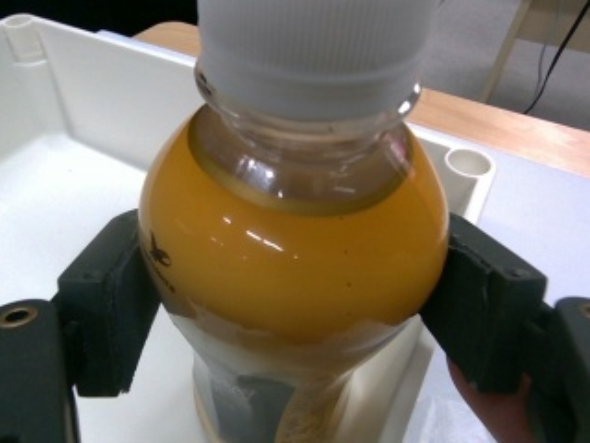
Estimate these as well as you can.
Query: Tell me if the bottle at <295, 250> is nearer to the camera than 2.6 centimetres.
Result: No.
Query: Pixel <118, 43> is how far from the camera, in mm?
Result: ~218 millimetres.
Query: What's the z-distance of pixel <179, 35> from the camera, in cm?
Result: ~45.5 centimetres.
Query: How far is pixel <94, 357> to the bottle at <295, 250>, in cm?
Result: ~4.2 centimetres.
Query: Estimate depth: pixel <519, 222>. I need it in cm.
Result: ~25.0 centimetres.
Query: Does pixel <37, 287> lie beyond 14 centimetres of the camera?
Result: Yes.
